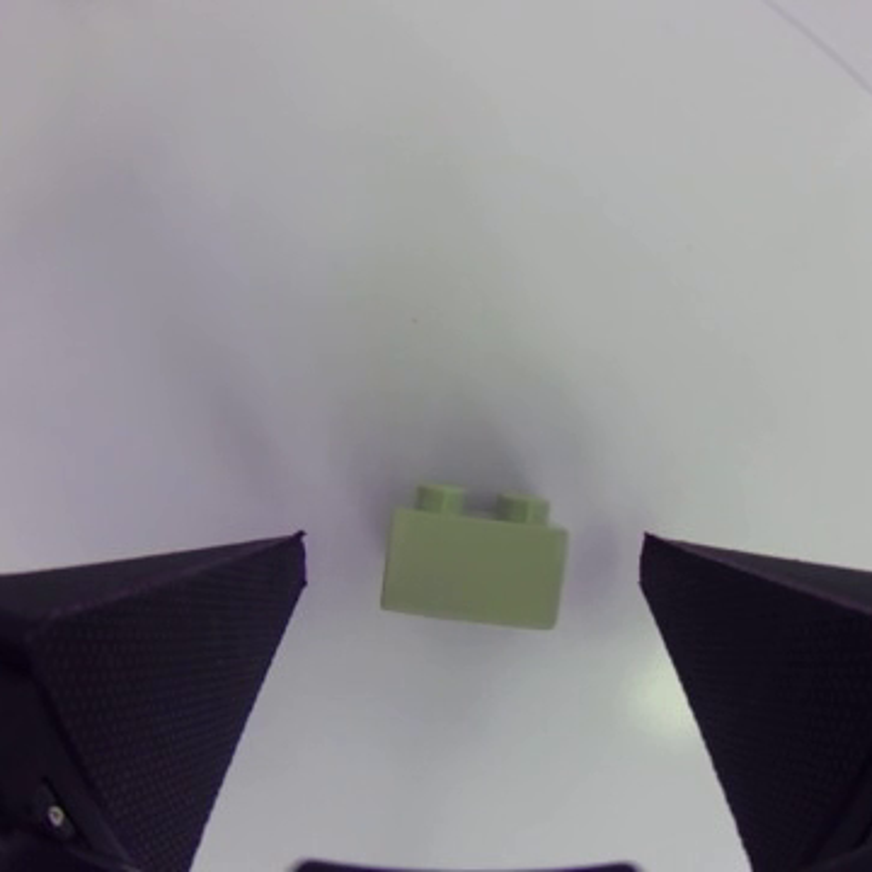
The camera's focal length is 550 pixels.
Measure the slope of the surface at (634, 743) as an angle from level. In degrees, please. About 0 deg
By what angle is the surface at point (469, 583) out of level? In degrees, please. About 2 deg
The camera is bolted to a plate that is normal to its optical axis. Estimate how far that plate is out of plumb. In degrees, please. About 84 deg
